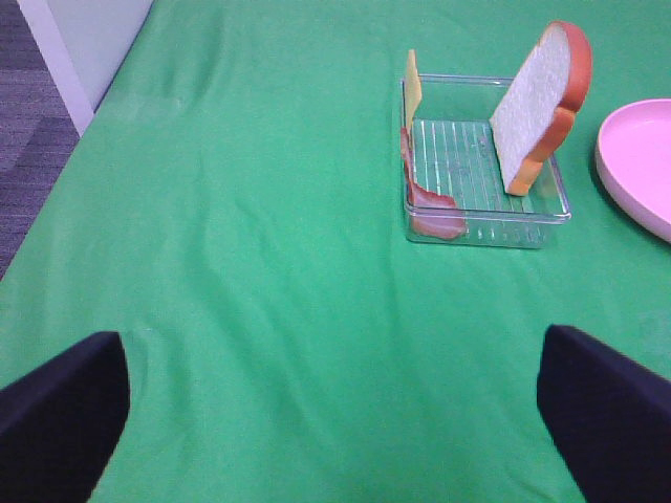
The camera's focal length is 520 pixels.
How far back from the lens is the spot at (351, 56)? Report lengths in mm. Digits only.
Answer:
652
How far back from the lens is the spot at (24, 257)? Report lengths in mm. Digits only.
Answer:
444
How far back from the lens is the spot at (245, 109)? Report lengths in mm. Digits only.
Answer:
580
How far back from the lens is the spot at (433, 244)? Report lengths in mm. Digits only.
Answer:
461
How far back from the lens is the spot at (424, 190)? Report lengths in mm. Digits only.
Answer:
498
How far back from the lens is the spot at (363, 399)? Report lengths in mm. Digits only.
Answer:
369
